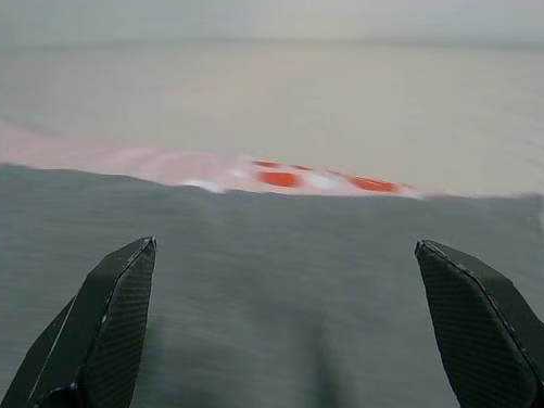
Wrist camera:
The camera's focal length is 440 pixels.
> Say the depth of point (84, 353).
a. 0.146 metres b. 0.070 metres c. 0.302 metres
b
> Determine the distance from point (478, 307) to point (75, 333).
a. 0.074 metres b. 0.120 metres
a
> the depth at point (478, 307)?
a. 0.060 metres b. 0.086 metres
b
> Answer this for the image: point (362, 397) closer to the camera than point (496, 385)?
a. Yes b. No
b
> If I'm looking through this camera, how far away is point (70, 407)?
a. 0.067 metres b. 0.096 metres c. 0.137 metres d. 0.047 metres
a
